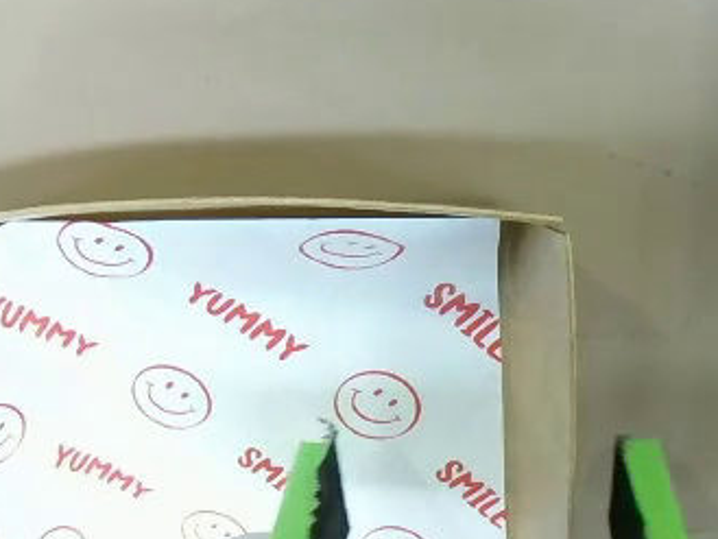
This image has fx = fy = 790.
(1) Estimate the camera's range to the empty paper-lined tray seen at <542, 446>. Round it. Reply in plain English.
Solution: The camera's distance to the empty paper-lined tray seen at <542, 446> comes out to 15 centimeters.
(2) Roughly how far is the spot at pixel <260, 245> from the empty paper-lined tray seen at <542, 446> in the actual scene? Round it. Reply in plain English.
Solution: distance from the spot at pixel <260, 245> to the empty paper-lined tray seen at <542, 446> is roughly 7 centimeters
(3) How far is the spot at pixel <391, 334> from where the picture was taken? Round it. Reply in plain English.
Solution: The estimated depth of the spot at pixel <391, 334> from the camera is 16 centimeters.
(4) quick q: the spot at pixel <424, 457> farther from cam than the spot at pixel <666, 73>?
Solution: yes
